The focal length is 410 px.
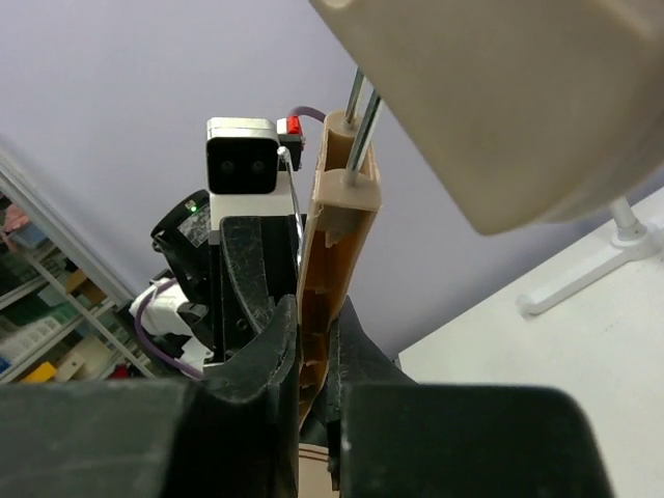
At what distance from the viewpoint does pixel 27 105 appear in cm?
68.1

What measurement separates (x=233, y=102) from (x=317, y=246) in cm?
62.7

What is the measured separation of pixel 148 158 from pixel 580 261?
718 millimetres

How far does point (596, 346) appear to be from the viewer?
50.0cm

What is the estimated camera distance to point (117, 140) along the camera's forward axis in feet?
2.277

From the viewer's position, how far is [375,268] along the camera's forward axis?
0.755 meters

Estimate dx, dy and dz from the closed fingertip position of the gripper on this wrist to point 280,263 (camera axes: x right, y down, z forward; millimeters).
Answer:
(-25, -13, 83)

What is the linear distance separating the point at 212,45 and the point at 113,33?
0.157 meters

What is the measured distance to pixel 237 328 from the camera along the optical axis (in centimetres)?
22.9

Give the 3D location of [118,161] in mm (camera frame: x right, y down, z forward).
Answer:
(-373, -157, 706)

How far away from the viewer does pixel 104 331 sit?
244.3cm

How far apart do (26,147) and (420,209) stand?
695mm

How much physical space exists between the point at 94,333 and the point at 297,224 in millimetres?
2753

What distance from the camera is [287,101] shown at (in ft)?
2.175

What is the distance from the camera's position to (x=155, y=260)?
30.07 inches

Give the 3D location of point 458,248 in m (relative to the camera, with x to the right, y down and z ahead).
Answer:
(0.223, -0.006, 0.738)

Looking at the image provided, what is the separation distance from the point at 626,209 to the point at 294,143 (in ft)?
1.709

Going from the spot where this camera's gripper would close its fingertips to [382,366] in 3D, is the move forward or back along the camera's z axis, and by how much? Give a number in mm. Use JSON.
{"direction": "back", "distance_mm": 66}

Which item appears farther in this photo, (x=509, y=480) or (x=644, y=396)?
(x=644, y=396)

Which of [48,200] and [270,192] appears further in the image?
[48,200]

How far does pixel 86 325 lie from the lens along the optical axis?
2.516 metres

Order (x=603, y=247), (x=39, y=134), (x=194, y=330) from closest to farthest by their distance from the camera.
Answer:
1. (x=194, y=330)
2. (x=603, y=247)
3. (x=39, y=134)

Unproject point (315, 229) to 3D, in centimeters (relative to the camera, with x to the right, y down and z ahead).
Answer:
(-0.5, -0.6, 10.2)

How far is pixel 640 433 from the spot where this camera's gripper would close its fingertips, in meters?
0.413

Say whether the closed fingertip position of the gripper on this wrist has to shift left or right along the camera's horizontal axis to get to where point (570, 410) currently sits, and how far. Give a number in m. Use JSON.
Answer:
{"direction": "right", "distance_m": 0.024}

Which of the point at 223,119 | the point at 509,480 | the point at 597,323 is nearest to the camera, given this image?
the point at 509,480

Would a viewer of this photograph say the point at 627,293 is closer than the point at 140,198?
Yes
